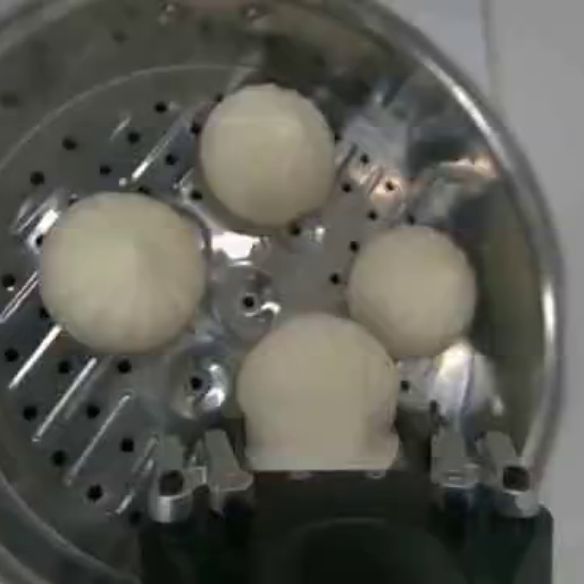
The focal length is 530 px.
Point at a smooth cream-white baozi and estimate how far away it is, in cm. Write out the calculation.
Location: (122, 262)
Opposite edges: (40, 272), (205, 272)
Size in pixels = 205 − 40 = 165 px
Real size ≈ 7.1 cm
Depth = focal length × real size ÷ size in pixels = 530 × 7.1 ÷ 165 = 22.8 cm
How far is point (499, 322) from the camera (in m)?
0.28
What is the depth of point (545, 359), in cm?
25.2
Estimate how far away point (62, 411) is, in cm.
24.2
